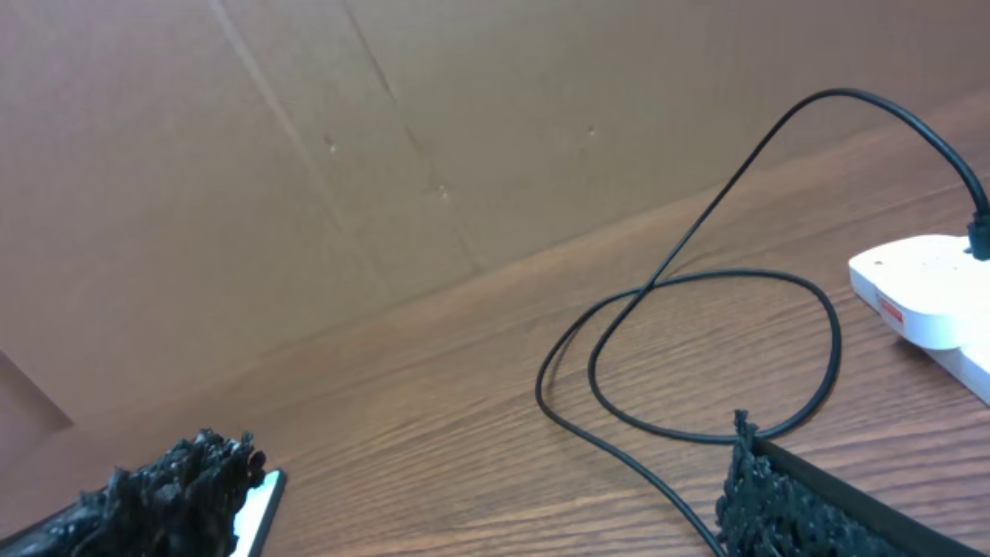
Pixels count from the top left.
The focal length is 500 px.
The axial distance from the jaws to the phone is 22.1 cm.
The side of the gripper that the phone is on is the left.
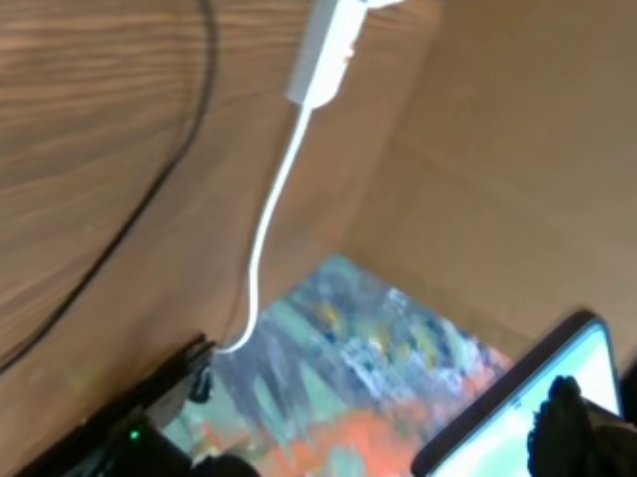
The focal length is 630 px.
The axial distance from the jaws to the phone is 6.8 cm.
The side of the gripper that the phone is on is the right.
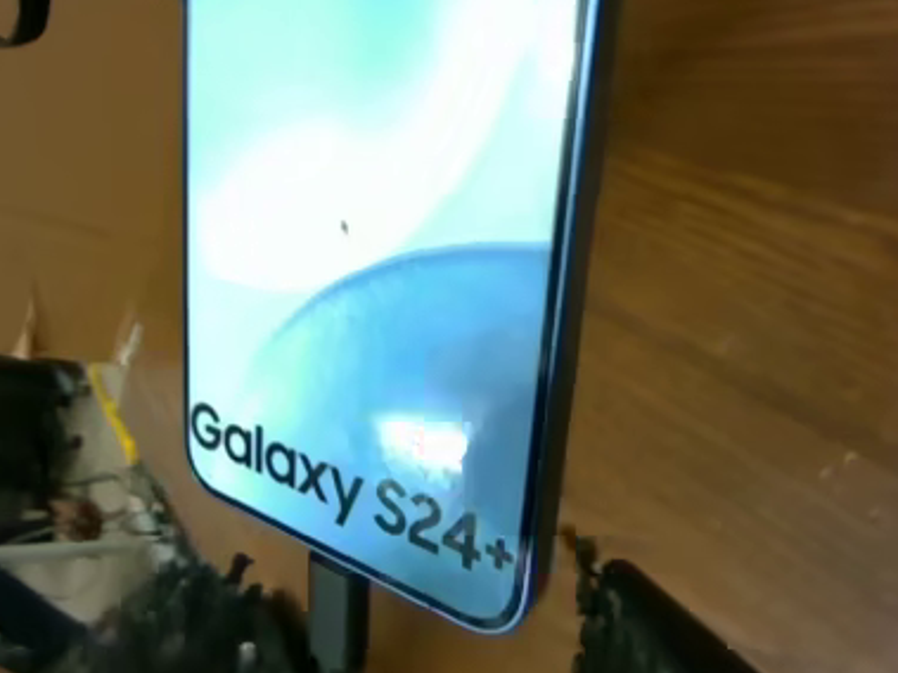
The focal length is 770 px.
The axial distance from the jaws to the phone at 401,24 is 3.8 cm.
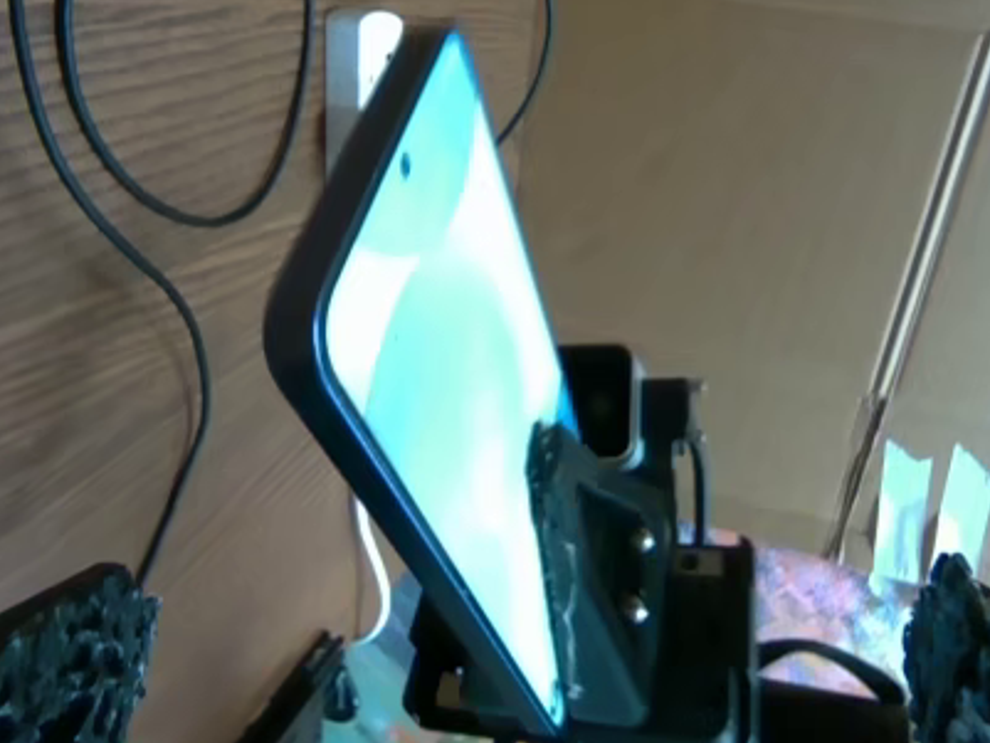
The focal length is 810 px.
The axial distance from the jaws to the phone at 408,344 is 3.2 cm.
